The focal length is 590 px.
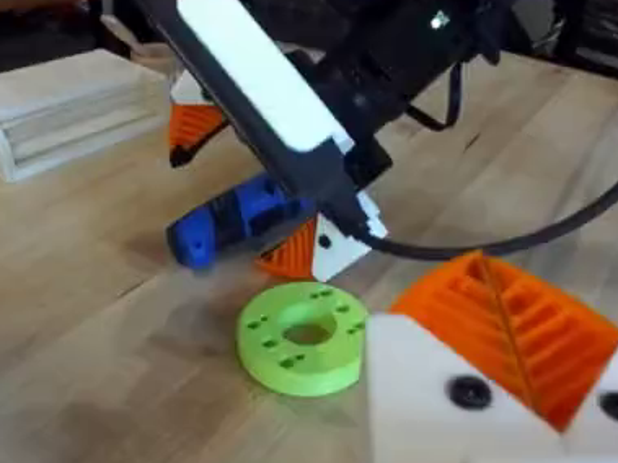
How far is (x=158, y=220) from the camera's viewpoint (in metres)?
0.51

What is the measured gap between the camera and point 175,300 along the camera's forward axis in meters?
0.43

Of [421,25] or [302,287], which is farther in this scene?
[302,287]

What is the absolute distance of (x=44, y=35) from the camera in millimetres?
2305

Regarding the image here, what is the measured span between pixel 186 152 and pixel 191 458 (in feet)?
0.82

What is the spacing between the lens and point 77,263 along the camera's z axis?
1.518ft

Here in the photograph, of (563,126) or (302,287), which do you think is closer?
(302,287)

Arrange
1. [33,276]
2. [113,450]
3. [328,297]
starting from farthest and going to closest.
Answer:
[33,276]
[328,297]
[113,450]

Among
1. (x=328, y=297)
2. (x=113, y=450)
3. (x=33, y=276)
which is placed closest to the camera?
(x=113, y=450)

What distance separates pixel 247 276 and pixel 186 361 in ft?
0.30

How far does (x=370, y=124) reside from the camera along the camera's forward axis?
1.215 ft

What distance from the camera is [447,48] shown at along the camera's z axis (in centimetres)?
33.7

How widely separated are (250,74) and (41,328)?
0.815 feet

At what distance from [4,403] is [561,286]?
0.40 metres

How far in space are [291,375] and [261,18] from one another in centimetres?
69.2

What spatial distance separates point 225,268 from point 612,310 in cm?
30.0

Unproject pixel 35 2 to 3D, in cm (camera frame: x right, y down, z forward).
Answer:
(-65.1, -54.5, 146.2)

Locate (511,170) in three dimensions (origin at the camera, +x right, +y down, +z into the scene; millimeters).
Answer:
(213, -64, 619)

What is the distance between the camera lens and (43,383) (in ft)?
1.20

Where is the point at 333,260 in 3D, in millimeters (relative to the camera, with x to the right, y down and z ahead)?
(18, 20, 421)

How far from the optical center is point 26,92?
0.59 m

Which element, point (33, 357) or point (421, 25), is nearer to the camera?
point (421, 25)

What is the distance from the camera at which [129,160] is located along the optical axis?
1.959 feet
